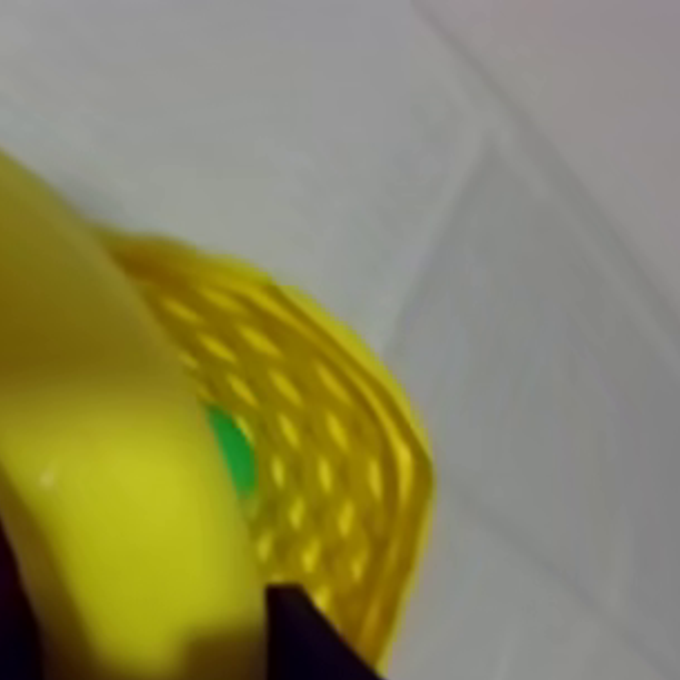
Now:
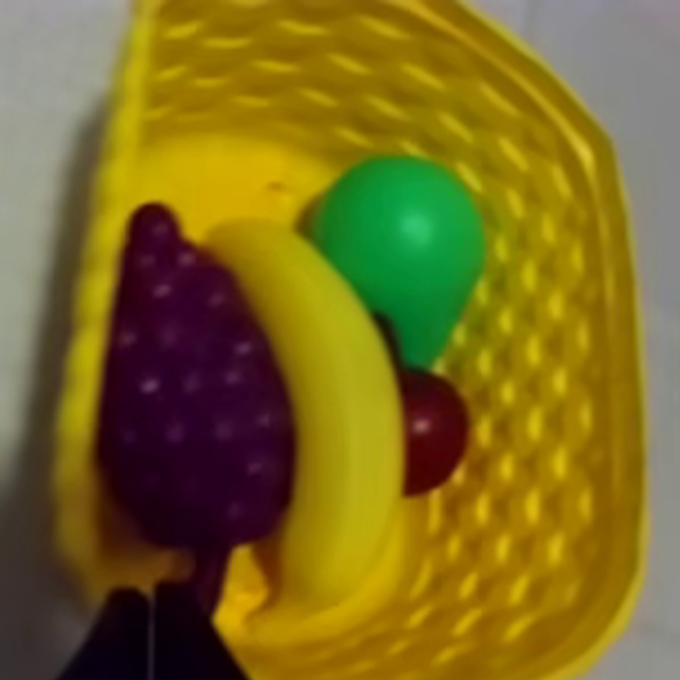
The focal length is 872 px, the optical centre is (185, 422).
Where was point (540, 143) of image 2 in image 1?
[365, 437]
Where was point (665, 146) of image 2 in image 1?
[567, 350]
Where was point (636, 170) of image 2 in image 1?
[521, 378]
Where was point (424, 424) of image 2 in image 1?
out of view
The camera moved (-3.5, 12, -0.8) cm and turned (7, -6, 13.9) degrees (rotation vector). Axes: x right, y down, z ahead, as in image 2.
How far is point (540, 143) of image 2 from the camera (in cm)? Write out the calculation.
Match in image 1: (365, 437)
Lens distortion: too large to triangulate
Depth ~ 27.9 cm
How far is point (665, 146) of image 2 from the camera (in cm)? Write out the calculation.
Match in image 1: (567, 350)
Lens distortion: too large to triangulate
Depth ~ 43.3 cm
